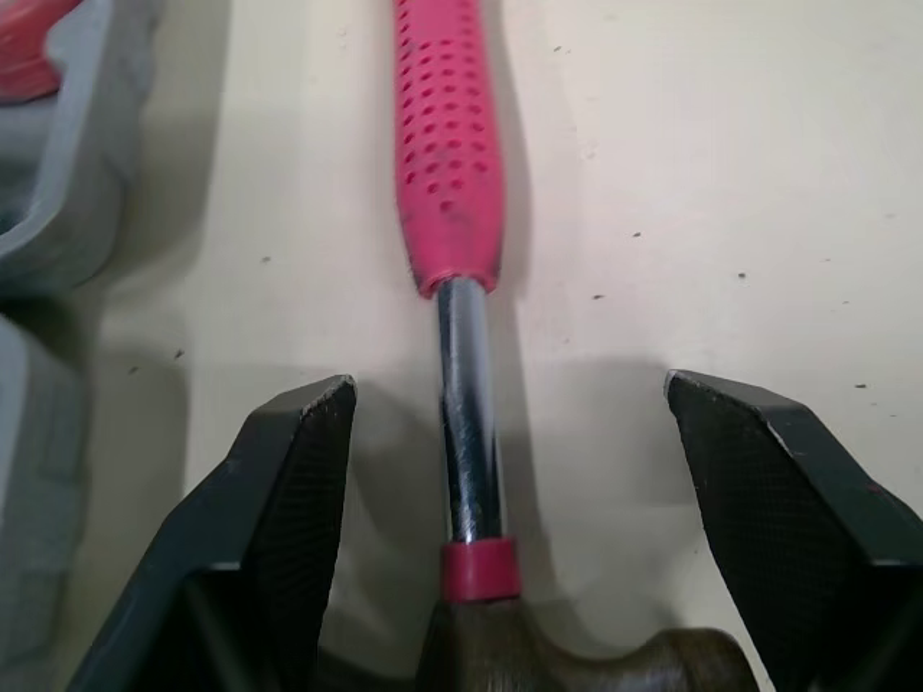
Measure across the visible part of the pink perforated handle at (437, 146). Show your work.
Physical size ~ 2.0 cm
Edges: (397, 149), (498, 143)
Size in pixels = sqrt((498 - 397)**2 + (149 - 143)**2) = 101 px
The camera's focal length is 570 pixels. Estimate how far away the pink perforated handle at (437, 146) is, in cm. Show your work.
Distance from the camera = focal length * physical size / size in pixels = 570 * 2.0 / 101 = 11.3 cm
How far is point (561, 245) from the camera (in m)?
0.12
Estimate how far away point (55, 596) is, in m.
0.09
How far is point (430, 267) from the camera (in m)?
0.10
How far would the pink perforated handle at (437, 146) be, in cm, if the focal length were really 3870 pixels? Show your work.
Distance from the camera = focal length * physical size / size in pixels = 3870 * 2.0 / 101 = 76.6 cm
